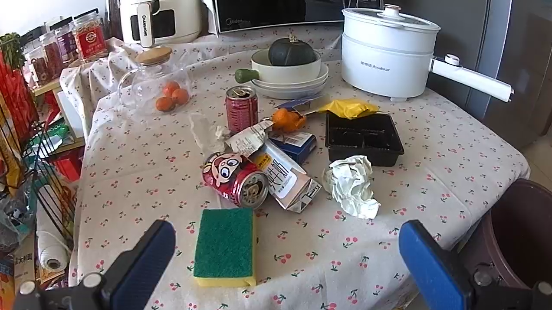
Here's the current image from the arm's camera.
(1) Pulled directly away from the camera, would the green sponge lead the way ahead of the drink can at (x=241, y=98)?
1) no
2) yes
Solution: 1) no
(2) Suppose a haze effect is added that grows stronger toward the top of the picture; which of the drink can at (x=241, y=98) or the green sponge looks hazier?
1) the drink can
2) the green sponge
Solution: 1) the drink can
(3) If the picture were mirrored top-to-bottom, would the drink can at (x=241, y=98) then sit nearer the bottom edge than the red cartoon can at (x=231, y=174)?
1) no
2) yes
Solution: 2) yes
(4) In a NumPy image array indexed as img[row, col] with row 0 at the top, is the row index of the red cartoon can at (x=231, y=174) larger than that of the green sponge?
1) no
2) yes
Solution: 1) no
